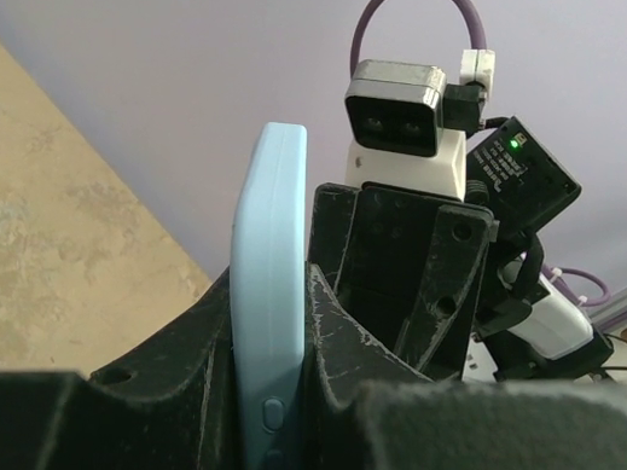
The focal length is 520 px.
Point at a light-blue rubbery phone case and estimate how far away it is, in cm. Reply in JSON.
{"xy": [268, 267], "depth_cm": 9.1}
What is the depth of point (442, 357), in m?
0.236
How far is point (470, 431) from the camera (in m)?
0.032
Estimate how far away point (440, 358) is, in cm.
23.5
